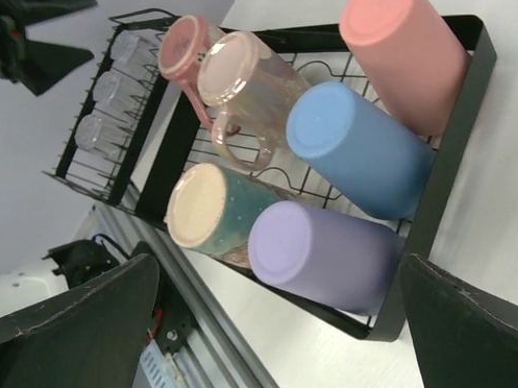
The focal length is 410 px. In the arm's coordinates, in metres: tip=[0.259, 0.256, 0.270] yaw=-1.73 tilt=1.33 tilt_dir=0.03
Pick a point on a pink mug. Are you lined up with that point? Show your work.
Pink mug: at (191, 35)
Going straight down, the gripper lands at: (465, 325)
Error right in the picture ~ -0.212 m
Error up in the picture ~ 0.323 m
Picture right, in the arm's axes = (cos(yaw), sin(yaw)) = (cos(-1.73), sin(-1.73)) = (-0.159, -0.987)
Picture up, in the arm's axes = (-sin(yaw), cos(yaw)) = (0.987, -0.159)
Move = error right * picture right + error up * picture up = -0.212 * (-0.159, -0.987) + 0.323 * (0.987, -0.159) = (0.353, 0.158) m
Goal = tip + move = (0.259, 0.256) + (0.353, 0.158) = (0.612, 0.414) m
Length of the move = sqrt(0.353**2 + 0.158**2) = 0.387 m
Lined up (within 0.02 m)? 0.387 >= 0.02, so no
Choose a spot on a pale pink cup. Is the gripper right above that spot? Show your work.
Pale pink cup: at (407, 50)
Going straight down, the gripper lands at: (465, 325)
Error right in the picture ~ 0.025 m, ignoring height (the point only appears left of the landing spot because of the viewpoint)
Error up in the picture ~ 0.175 m
Picture right, in the arm's axes = (cos(yaw), sin(yaw)) = (cos(-1.73), sin(-1.73)) = (-0.159, -0.987)
Picture up, in the arm's axes = (-sin(yaw), cos(yaw)) = (0.987, -0.159)
Move = error right * picture right + error up * picture up = 0.025 * (-0.159, -0.987) + 0.175 * (0.987, -0.159) = (0.169, -0.053) m
Goal = tip + move = (0.259, 0.256) + (0.169, -0.053) = (0.428, 0.203) m
Length of the move = sqrt(0.169**2 + (-0.053)**2) = 0.177 m
Lined up (within 0.02 m)? 0.177 >= 0.02, so no
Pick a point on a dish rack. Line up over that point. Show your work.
Dish rack: at (314, 50)
Going straight down, the gripper lands at: (465, 325)
Error right in the picture ~ -0.115 m
Error up in the picture ~ 0.333 m
Picture right, in the arm's axes = (cos(yaw), sin(yaw)) = (cos(-1.73), sin(-1.73)) = (-0.159, -0.987)
Picture up, in the arm's axes = (-sin(yaw), cos(yaw)) = (0.987, -0.159)
Move = error right * picture right + error up * picture up = -0.115 * (-0.159, -0.987) + 0.333 * (0.987, -0.159) = (0.347, 0.061) m
Goal = tip + move = (0.259, 0.256) + (0.347, 0.061) = (0.606, 0.317) m
Length of the move = sqrt(0.347**2 + 0.061**2) = 0.352 m
Lined up to begin with (within 0.02 m)? 0.352 >= 0.02, so no
